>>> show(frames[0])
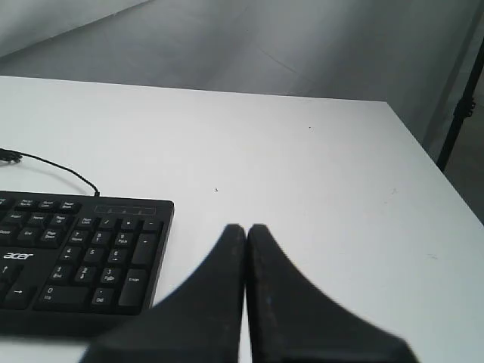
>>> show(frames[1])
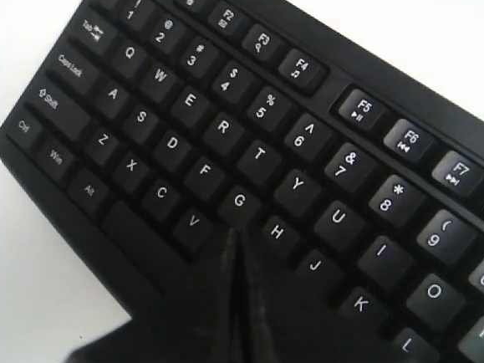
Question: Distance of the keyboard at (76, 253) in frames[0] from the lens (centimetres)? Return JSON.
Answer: {"answer_cm": 31.2}

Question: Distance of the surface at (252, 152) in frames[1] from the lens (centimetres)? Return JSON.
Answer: {"answer_cm": 16.3}

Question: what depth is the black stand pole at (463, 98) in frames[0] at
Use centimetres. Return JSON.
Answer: {"answer_cm": 91.1}

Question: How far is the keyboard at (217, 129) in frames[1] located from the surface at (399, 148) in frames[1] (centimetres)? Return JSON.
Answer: {"answer_cm": 6.9}

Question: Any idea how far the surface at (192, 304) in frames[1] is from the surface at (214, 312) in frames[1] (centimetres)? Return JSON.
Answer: {"answer_cm": 0.5}

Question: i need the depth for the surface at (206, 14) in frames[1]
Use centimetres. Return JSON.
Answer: {"answer_cm": 17.3}

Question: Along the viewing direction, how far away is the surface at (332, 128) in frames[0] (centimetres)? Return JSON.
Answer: {"answer_cm": 60.3}

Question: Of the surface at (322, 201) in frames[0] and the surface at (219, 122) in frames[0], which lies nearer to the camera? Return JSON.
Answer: {"answer": "surface at (322, 201) in frames[0]"}

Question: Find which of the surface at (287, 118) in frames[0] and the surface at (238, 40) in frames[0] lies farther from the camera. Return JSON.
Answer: {"answer": "surface at (238, 40) in frames[0]"}

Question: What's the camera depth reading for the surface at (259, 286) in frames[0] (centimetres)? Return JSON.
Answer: {"answer_cm": 8.0}

